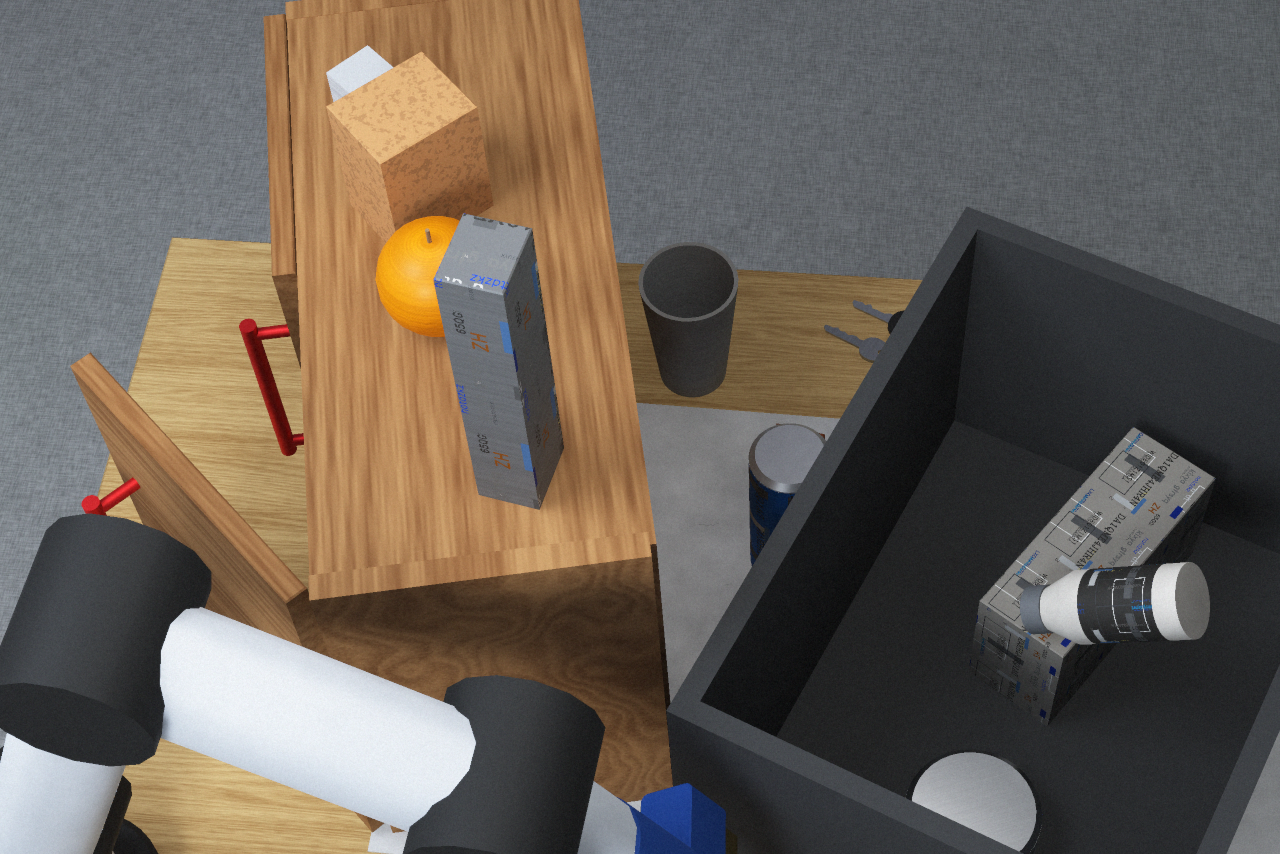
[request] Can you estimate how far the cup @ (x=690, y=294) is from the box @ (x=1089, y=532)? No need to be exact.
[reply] 0.3 m.
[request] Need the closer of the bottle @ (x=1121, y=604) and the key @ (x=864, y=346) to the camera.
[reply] The bottle.
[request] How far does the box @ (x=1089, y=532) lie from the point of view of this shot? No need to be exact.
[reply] 1.4 m.
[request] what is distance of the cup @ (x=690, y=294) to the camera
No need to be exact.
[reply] 1.6 m.
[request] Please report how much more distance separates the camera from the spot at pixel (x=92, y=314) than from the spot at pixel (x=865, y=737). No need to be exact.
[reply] 1.1 m.
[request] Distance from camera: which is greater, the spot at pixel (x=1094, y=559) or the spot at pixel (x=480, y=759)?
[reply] The spot at pixel (x=1094, y=559).
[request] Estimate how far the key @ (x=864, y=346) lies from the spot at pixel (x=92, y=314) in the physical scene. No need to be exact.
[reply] 1.2 m.
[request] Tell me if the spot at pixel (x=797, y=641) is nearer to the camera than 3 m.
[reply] Yes.
